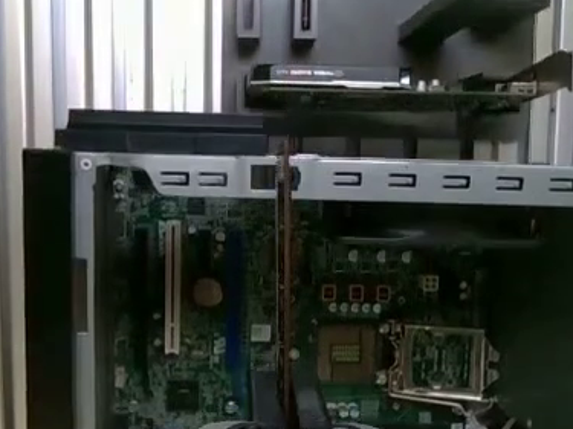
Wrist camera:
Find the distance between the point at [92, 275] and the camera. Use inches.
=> 9.6
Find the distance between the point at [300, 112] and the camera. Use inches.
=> 15.3
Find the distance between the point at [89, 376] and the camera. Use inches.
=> 9.7
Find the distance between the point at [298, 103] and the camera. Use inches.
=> 14.1
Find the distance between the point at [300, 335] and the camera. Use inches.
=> 16.1
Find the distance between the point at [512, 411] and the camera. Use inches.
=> 14.9
